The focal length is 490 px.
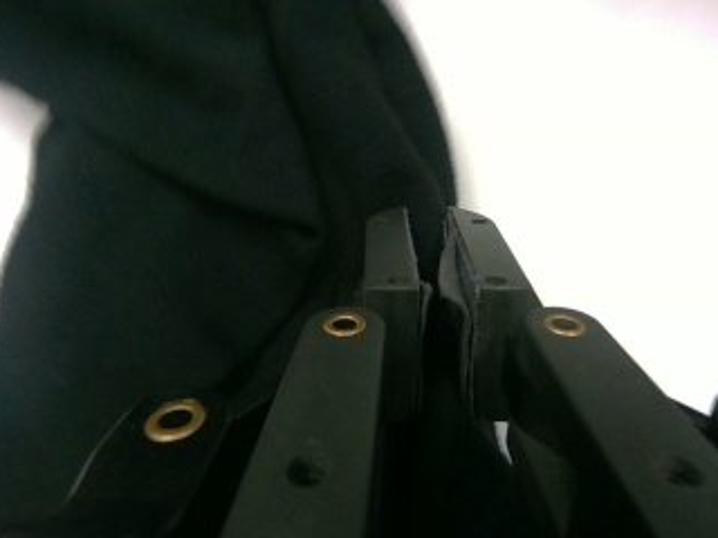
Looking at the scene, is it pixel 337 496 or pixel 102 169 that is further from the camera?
pixel 102 169

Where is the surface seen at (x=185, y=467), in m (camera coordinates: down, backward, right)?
(0.023, -0.057, -0.020)

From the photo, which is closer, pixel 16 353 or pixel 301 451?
pixel 301 451

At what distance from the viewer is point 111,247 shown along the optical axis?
6.92 inches

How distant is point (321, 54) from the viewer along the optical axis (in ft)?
0.591

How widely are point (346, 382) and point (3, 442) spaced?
0.454ft

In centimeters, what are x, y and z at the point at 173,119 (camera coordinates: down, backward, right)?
(-5.5, -18.5, -6.8)

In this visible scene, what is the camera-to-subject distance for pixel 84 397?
0.158 meters

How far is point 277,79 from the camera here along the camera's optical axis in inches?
7.35

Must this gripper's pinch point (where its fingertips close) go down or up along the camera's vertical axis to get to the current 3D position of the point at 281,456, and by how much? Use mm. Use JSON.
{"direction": "down", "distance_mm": 26}

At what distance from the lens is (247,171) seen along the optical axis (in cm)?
18.0

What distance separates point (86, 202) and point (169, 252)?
36 millimetres

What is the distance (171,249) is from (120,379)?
4.6 cm

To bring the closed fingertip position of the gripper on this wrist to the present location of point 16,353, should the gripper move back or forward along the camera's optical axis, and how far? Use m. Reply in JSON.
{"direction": "forward", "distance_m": 0.057}

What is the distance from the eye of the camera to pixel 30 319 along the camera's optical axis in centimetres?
16.8

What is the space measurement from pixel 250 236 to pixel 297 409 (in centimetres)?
12.3

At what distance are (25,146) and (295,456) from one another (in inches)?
7.49

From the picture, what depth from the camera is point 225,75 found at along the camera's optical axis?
0.608 ft

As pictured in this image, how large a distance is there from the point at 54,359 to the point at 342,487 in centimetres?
14.6

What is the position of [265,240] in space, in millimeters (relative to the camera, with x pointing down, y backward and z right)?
(-10, -177, -33)

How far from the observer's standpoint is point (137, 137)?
0.184 m

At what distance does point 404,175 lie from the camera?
0.536 feet

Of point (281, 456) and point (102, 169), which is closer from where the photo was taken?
point (281, 456)

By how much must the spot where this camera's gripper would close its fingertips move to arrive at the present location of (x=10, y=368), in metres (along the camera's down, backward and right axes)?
(0.036, -0.055, -0.123)

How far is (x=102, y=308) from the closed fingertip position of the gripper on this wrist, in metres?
0.118
